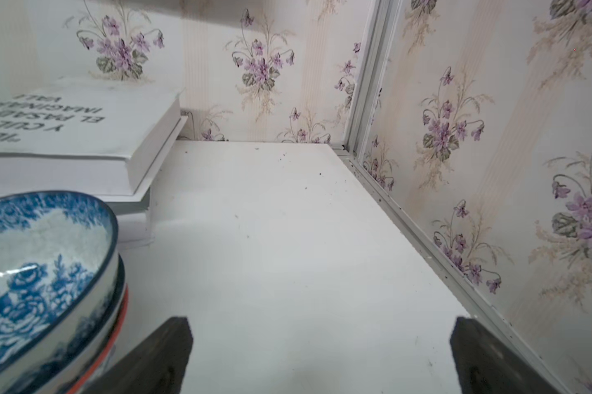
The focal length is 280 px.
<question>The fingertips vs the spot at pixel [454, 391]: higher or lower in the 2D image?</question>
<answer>In the 2D image, the fingertips appear higher than the spot at pixel [454, 391].</answer>
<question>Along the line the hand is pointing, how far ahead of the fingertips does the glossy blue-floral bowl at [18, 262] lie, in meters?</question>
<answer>Roughly 0.064 meters.</answer>
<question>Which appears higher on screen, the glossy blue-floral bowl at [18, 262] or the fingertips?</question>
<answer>In the photo, the glossy blue-floral bowl at [18, 262] appears higher than the fingertips.</answer>
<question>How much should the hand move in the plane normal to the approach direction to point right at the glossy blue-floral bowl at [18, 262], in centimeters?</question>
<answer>The sideways and vertical offset from the gripper's axis to the glossy blue-floral bowl at [18, 262] is 18.2 centimeters to the left and 3.2 centimeters down.</answer>
